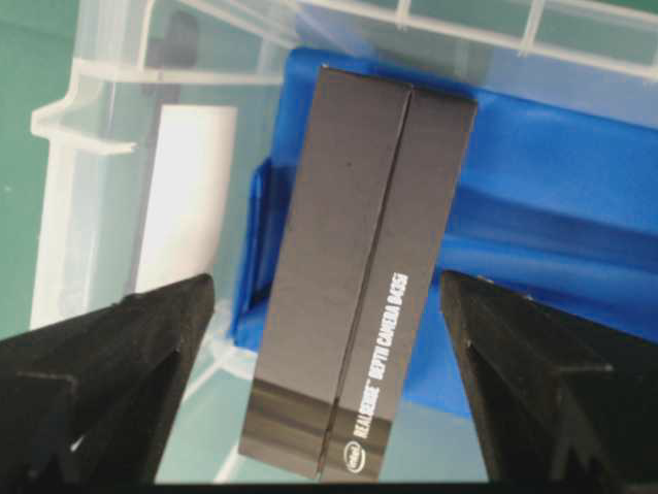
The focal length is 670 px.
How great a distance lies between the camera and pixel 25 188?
336mm

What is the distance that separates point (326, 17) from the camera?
187 mm

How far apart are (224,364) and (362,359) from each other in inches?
4.33

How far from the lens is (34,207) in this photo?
1.109 ft

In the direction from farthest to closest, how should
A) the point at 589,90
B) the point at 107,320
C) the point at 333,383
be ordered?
1. the point at 333,383
2. the point at 589,90
3. the point at 107,320

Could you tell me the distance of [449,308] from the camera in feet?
0.512

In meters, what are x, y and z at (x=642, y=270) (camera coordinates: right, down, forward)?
(0.133, 0.010, 0.285)

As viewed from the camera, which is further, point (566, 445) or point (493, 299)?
point (493, 299)

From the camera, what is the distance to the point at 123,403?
5.06 inches

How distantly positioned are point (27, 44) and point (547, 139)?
9.27 inches

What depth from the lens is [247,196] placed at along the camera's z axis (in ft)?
0.932

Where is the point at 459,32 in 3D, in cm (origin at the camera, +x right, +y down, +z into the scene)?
(3.2, -5.3, 16.7)

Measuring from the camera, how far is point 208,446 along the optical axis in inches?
11.16

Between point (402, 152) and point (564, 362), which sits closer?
point (564, 362)

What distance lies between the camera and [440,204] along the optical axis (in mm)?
212

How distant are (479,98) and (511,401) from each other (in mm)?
170

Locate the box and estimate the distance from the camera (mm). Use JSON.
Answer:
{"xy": [355, 280], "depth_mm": 222}

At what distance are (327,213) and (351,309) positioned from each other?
3.3cm
